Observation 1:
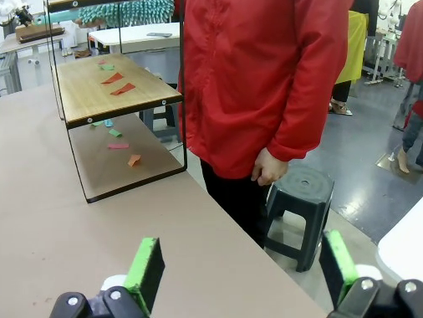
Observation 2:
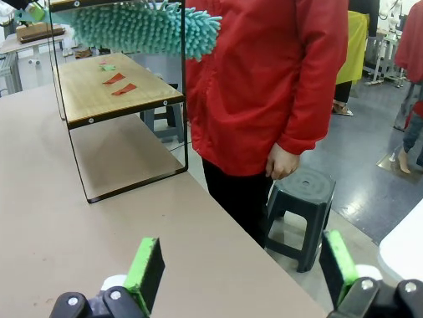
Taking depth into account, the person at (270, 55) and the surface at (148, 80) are 0.260 m apart.
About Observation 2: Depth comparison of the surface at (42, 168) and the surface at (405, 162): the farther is the surface at (405, 162).
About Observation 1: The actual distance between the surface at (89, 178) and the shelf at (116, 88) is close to 0.187 m.
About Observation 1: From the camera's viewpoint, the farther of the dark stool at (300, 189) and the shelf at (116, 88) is the dark stool.
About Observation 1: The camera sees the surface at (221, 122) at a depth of 0.691 m.
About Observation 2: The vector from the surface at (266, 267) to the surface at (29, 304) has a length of 0.344 m.
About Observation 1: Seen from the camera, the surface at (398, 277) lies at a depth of 0.379 m.
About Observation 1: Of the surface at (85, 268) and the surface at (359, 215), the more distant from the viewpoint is the surface at (359, 215).
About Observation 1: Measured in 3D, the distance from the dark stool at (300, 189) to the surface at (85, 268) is 1.045 m.
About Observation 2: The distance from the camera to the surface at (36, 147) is 0.667 m.
